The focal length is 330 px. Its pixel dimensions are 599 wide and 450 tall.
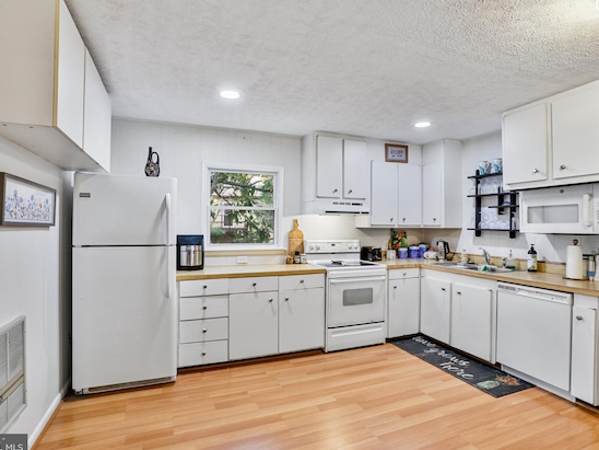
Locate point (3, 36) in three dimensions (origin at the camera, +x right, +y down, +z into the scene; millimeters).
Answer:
(-1296, -824, 1470)

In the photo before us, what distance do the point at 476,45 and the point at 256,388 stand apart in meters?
2.91

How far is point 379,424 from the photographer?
2.25 meters

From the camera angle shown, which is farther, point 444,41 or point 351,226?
point 351,226

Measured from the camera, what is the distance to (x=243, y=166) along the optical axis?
3.90m

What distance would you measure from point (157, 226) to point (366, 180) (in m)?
2.51

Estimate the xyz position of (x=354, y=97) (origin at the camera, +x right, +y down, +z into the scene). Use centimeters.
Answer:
(47, -108, 285)

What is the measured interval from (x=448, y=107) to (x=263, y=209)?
2237 millimetres

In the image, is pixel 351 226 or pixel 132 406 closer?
pixel 132 406

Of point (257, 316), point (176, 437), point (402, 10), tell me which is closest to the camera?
point (402, 10)

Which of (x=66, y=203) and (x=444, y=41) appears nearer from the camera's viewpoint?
(x=444, y=41)

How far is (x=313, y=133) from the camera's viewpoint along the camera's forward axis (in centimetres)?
385

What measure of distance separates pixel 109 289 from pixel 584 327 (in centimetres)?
353

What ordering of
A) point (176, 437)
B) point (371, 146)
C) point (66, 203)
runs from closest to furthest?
point (176, 437) < point (66, 203) < point (371, 146)

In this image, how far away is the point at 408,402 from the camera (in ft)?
8.28

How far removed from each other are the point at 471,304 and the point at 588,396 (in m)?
1.07

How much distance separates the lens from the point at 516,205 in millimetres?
3516

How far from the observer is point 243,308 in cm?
319

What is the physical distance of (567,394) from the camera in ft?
8.25

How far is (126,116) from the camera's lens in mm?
3384

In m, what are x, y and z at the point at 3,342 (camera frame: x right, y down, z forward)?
(-1.46, 0.58, 1.66)

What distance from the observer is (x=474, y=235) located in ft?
13.4

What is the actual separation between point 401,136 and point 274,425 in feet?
11.1
